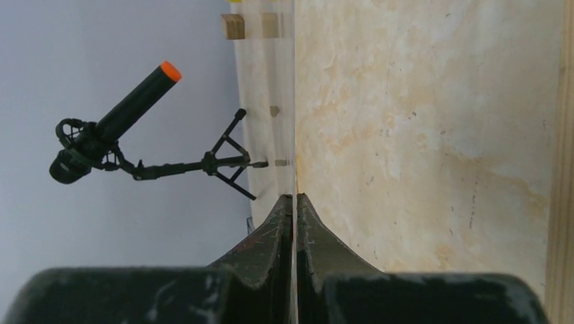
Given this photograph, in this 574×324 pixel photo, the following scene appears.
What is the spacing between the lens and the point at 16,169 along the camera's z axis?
673 mm

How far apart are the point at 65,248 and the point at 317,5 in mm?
722

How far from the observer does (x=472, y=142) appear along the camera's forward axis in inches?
5.47

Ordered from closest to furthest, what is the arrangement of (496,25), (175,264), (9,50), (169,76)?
1. (496,25)
2. (169,76)
3. (9,50)
4. (175,264)

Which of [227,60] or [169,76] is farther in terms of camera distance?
[227,60]

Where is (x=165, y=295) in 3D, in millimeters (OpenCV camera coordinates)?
(-11, 12, 33)

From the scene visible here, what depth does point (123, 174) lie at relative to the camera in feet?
2.382

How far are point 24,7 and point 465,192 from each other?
0.782 meters

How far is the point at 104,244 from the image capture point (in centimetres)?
74.3

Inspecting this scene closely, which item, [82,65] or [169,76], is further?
[82,65]

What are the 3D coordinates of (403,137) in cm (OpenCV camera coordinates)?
(6.3, -1.3, 18.4)

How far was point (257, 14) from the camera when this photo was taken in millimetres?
470

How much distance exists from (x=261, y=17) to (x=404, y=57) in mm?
318

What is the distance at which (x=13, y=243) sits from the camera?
0.698 metres

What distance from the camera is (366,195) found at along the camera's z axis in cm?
23.6

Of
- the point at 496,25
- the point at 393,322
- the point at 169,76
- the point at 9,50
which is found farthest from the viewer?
the point at 9,50

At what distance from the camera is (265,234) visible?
0.099 meters

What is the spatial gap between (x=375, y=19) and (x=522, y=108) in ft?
0.350

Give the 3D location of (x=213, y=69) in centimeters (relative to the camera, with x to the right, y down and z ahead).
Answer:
(-15.4, -19.6, 73.5)

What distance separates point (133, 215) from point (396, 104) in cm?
69.5

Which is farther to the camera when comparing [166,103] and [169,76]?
[166,103]

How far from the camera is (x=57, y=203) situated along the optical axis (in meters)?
0.704

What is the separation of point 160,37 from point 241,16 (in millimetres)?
217
